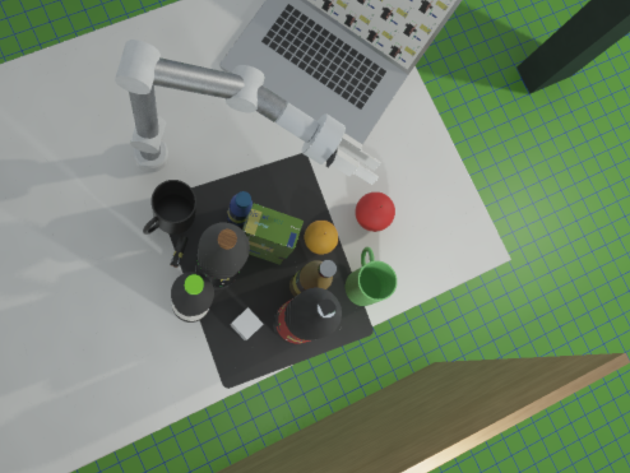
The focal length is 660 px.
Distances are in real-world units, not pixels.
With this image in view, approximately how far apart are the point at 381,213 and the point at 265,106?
37.4cm

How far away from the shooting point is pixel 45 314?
125.8 cm

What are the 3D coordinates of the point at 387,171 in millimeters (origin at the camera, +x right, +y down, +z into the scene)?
(156, -141, 1467)

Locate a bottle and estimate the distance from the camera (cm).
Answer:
(239, 208), 126.7 cm

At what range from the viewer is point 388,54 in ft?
4.915

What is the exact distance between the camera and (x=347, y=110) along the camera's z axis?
4.805 ft

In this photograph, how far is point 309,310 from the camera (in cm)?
108.8

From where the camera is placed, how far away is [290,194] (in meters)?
1.411

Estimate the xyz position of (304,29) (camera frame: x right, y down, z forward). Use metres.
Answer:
(-0.026, -0.452, 1.482)

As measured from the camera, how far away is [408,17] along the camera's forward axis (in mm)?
1430

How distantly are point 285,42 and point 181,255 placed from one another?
1.717 feet

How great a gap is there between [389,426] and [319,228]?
0.527 m

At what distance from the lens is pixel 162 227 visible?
130.8cm

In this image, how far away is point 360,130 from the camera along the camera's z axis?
57.52 inches

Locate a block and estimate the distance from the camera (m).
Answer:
(246, 324), 1.290 m

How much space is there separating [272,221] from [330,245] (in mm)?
182

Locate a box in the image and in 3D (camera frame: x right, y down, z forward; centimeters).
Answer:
[271, 233], at (-8.2, -0.4, 120.5)
